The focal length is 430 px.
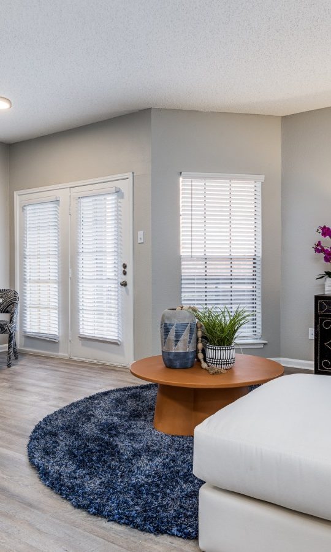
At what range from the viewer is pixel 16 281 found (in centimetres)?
545

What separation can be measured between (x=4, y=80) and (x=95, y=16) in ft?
4.35

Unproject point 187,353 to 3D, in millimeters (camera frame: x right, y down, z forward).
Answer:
(128, 456, 2537)

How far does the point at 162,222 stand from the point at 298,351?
6.34 ft

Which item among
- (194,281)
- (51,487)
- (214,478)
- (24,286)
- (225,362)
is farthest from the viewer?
(24,286)

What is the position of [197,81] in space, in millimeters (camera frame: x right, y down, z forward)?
(273, -1684, 3734)

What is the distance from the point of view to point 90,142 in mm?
4750

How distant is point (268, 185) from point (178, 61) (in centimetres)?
168

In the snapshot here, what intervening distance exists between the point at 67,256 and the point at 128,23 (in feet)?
8.90

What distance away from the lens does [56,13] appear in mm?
2730

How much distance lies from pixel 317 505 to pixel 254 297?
340 cm

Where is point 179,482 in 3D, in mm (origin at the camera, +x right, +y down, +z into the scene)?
(62, 924, 1933)

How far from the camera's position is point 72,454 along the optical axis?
224 cm

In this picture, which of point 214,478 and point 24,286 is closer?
point 214,478

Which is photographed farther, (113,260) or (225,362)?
(113,260)

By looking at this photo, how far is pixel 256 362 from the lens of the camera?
2.76 m

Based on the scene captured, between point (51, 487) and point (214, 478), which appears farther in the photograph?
point (51, 487)

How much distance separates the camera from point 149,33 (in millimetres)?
2967

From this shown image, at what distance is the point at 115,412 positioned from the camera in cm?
293

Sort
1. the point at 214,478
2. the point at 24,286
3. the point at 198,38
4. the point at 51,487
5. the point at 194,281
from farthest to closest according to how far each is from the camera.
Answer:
the point at 24,286 > the point at 194,281 > the point at 198,38 > the point at 51,487 > the point at 214,478

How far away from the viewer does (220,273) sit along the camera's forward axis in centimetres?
444

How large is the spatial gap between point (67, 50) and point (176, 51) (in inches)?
31.9

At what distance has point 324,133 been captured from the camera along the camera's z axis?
14.2ft
